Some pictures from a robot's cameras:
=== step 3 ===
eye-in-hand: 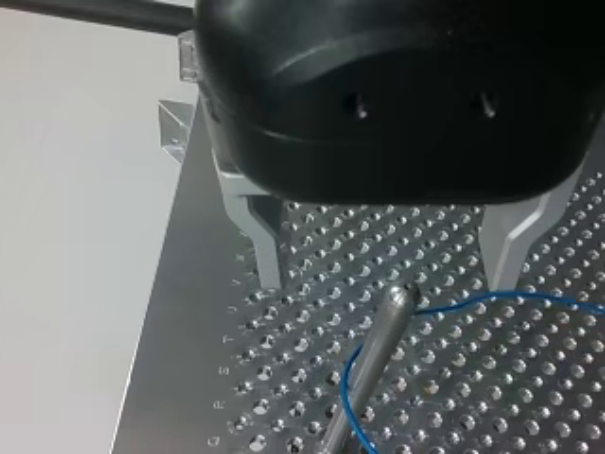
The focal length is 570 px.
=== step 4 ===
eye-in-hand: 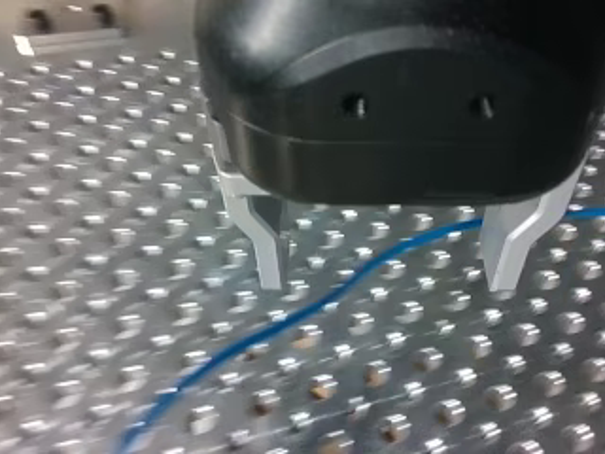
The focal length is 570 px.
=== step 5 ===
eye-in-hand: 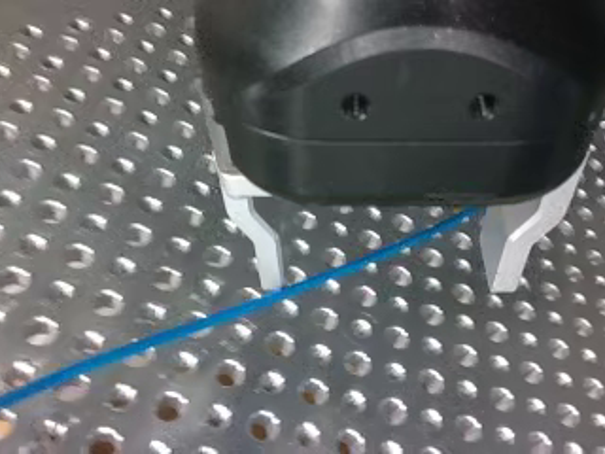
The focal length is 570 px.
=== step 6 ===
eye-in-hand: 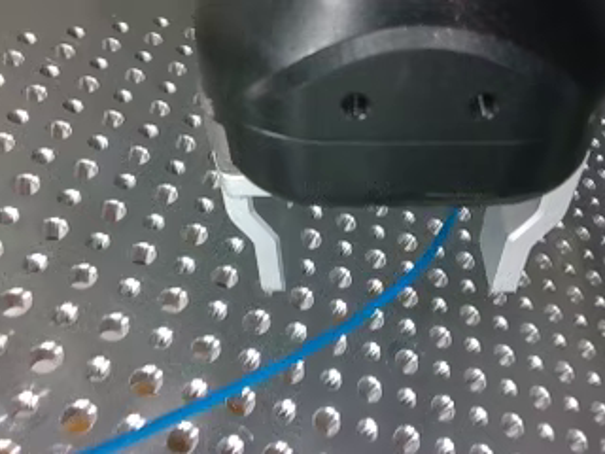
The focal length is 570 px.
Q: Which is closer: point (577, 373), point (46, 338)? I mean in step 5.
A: Point (46, 338).
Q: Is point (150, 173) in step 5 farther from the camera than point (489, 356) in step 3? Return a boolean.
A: False
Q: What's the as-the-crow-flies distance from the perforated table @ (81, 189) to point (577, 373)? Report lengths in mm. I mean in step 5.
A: 200 mm.
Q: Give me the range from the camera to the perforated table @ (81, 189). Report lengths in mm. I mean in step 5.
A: 209 mm.
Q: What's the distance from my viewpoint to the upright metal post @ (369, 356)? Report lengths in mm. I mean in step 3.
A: 216 mm.
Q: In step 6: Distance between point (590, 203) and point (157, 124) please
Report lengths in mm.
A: 228 mm.
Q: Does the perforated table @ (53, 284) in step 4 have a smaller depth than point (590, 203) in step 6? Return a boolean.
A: True
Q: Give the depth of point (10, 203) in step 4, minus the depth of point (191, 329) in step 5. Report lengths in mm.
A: 54 mm.
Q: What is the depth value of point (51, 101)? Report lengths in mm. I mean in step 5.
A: 230 mm.
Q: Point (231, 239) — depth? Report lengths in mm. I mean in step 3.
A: 387 mm.
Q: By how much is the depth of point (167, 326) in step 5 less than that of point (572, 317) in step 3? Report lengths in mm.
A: 197 mm.
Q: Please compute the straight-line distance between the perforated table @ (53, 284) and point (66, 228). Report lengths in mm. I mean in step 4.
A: 26 mm.
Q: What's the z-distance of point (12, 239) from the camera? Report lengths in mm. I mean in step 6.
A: 187 mm.
